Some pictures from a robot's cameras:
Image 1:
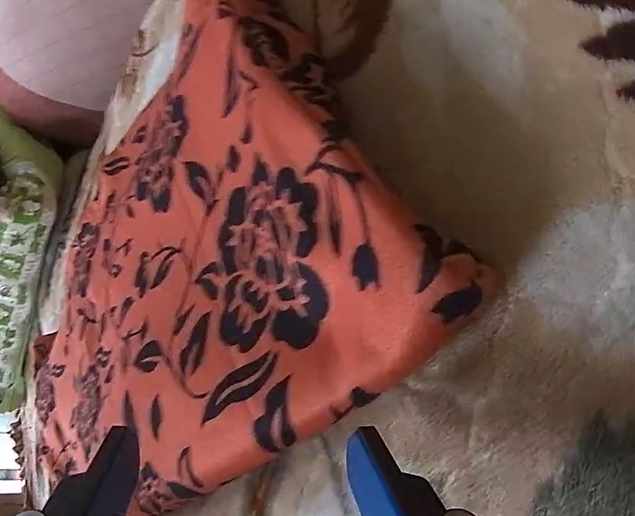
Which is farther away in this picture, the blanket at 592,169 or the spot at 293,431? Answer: the spot at 293,431
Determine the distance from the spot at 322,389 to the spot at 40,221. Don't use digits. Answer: fifty centimetres
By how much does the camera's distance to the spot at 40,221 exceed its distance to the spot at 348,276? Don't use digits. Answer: thirty-six centimetres
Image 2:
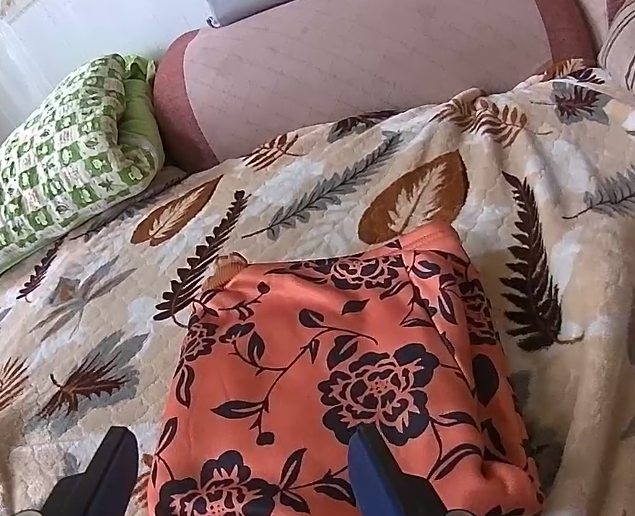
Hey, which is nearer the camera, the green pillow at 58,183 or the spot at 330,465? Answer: the spot at 330,465
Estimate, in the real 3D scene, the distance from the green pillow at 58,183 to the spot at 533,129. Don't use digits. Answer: seventy-one centimetres
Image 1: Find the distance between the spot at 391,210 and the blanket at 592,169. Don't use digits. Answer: six centimetres
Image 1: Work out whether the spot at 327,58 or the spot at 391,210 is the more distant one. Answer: the spot at 327,58
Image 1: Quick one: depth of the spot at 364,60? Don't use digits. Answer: seventeen centimetres
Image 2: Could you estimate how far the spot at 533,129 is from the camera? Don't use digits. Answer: forty-nine centimetres
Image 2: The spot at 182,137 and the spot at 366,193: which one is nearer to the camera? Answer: the spot at 366,193
